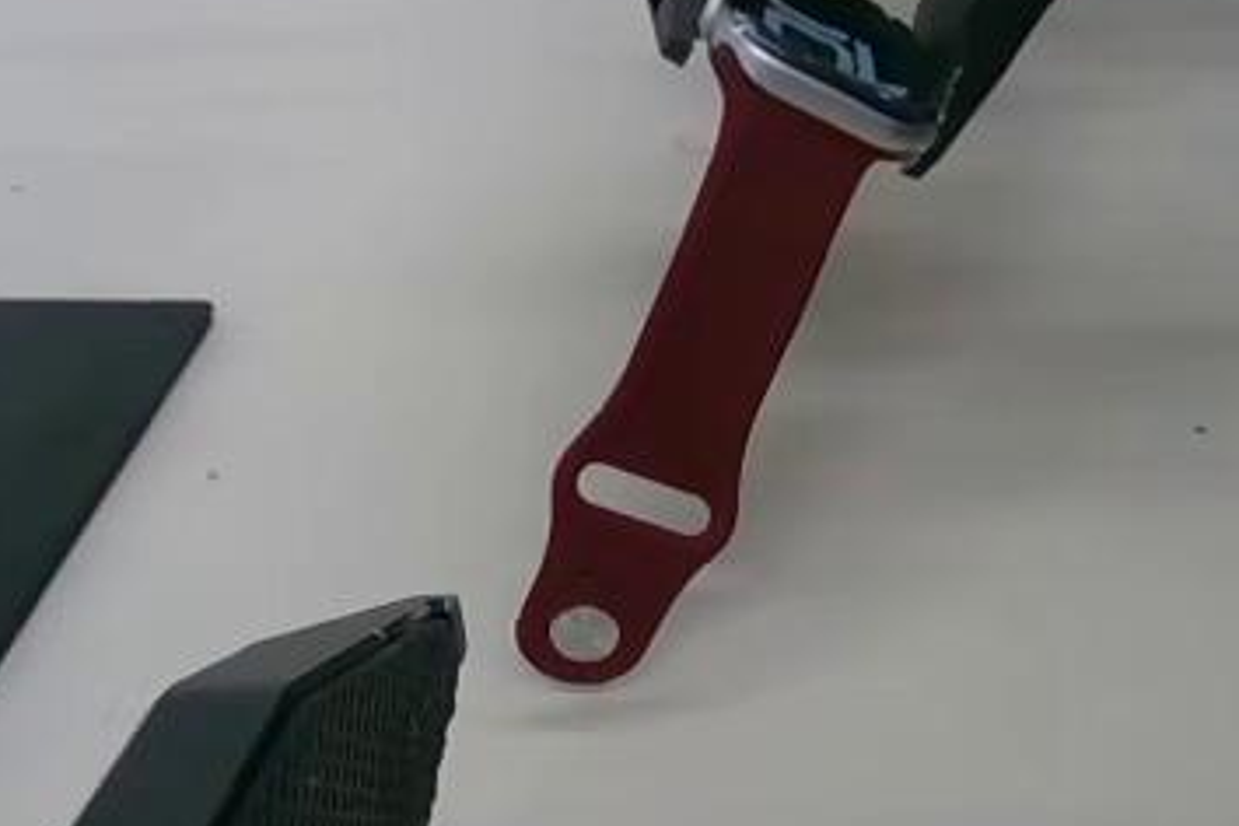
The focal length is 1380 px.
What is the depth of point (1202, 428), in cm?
25.5
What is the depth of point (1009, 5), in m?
0.226
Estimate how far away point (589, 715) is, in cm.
22.0
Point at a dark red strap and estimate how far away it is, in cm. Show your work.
Position in the image: (677, 418)
Edge pixels: (580, 679), (797, 110)
Span in the image = sqrt((797 - 580)^2 + (679 - 110)^2) = 609 px
Real span ≈ 9.6 cm
Depth = focal length * real span / span in the image = 1380 * 9.6 / 609 = 21.8 cm
